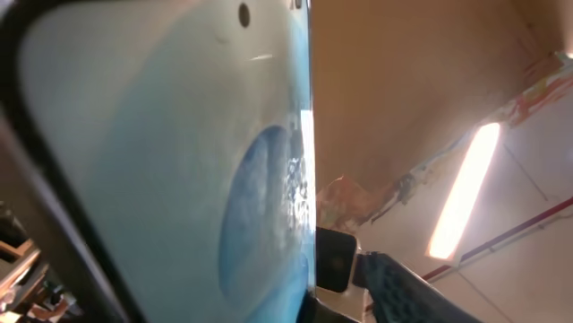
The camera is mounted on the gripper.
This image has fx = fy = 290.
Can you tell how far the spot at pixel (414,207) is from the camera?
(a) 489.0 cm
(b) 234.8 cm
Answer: b
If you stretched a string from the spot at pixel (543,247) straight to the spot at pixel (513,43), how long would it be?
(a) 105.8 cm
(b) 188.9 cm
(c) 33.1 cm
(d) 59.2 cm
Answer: b
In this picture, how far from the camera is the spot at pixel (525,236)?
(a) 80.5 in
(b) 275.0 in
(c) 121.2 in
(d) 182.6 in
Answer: a
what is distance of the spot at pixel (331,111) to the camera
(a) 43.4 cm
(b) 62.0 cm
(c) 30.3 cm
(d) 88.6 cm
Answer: d
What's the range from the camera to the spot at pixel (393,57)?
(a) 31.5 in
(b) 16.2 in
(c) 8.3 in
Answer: a
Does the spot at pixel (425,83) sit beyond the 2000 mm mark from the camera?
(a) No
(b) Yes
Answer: a
